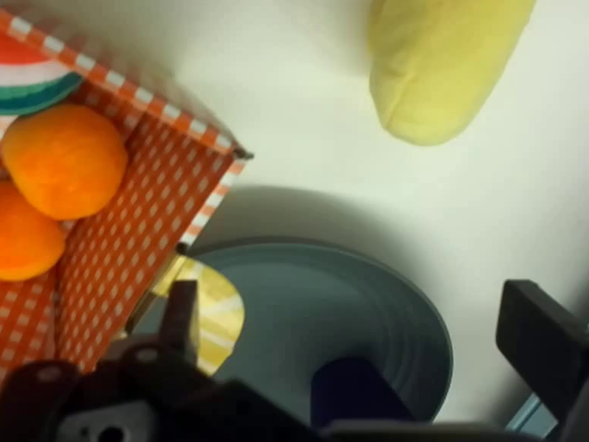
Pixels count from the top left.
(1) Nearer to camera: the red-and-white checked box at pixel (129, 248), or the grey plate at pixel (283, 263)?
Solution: Going with the red-and-white checked box.
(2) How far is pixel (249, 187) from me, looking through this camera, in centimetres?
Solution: Pixel (249, 187) sits about 32.0 centimetres away.
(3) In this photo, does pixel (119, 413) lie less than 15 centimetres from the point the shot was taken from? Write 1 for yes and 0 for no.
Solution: 1
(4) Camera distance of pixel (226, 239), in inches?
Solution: Close to 13.2 inches.
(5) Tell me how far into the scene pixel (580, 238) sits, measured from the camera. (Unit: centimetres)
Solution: 37.8 centimetres, roughly.
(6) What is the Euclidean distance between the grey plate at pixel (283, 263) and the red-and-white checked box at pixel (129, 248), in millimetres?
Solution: Just about 120 millimetres.
